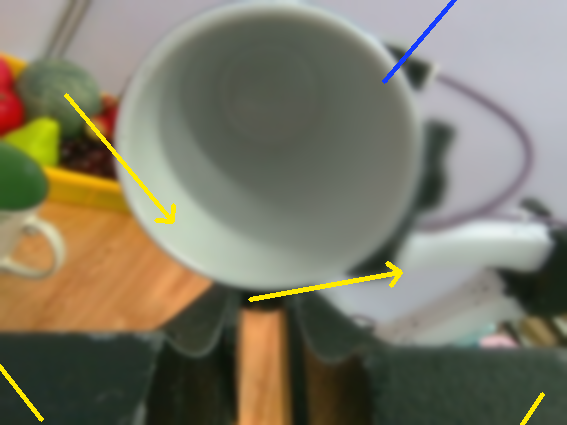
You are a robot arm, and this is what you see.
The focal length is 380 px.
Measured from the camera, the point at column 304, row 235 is 11.3 centimetres away.
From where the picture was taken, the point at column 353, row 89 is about 11.0 centimetres away.
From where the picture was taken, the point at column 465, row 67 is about 68.4 centimetres away.
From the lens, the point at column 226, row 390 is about 6.5 centimetres away.
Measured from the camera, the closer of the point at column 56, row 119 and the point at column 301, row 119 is the point at column 301, row 119.
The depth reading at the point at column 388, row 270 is 42.4 centimetres.
